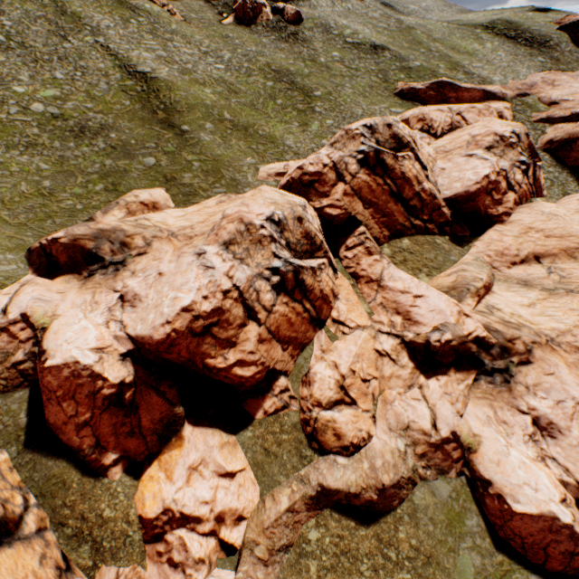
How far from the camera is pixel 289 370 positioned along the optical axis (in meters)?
19.8

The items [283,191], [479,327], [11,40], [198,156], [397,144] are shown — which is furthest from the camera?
[11,40]

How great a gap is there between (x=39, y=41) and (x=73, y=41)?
11.9 feet

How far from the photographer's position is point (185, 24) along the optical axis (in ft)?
156

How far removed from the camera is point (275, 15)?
52031 millimetres

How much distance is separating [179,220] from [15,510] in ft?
63.5

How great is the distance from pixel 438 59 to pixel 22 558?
76751 mm

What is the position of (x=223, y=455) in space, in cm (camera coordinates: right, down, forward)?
(-370, 936, 1633)

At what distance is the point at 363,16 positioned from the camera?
58.9 meters

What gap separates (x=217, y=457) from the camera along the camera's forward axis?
16.2 meters

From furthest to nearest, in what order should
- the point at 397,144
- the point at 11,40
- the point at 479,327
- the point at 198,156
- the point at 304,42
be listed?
1. the point at 304,42
2. the point at 11,40
3. the point at 198,156
4. the point at 397,144
5. the point at 479,327

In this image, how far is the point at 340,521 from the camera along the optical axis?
51.7 ft

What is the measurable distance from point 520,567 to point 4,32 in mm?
66687

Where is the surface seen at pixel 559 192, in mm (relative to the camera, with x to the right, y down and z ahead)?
(32765, -11800, 35125)

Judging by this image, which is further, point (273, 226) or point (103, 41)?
point (103, 41)

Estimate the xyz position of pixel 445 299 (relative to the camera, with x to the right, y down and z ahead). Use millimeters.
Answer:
(11893, 793, 22062)

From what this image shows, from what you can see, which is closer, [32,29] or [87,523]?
[87,523]

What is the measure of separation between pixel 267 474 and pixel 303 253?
1444 cm

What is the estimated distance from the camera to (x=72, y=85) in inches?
1297

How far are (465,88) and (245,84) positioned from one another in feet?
108

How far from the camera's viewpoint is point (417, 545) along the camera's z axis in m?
15.4

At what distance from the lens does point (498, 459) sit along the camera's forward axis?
1661 centimetres

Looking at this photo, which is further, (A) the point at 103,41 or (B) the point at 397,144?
(A) the point at 103,41
